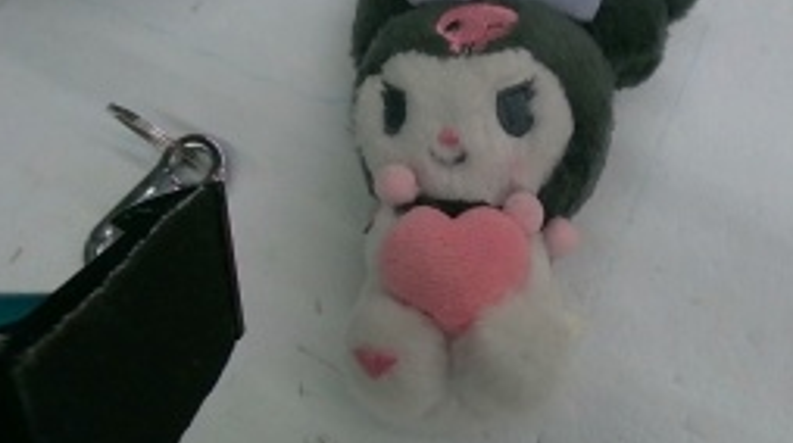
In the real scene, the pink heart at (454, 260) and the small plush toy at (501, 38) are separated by 5 centimetres, point to point.
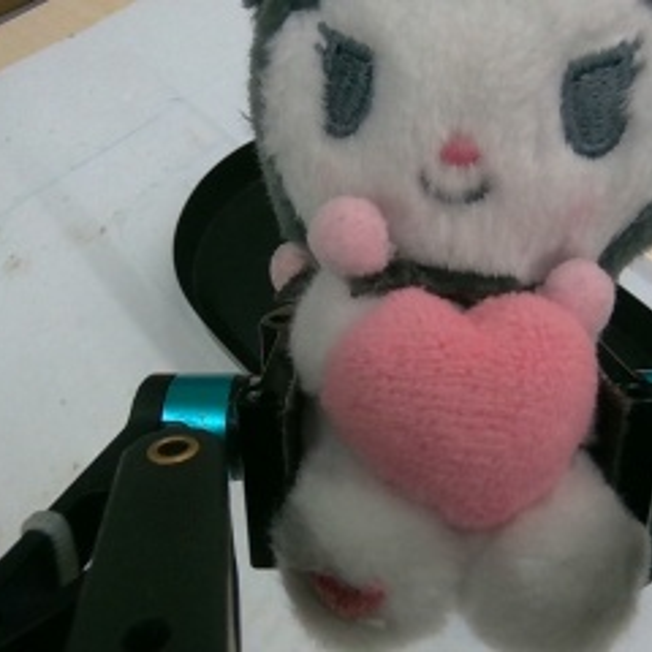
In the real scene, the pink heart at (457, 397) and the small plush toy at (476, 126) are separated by 3 centimetres, point to point.
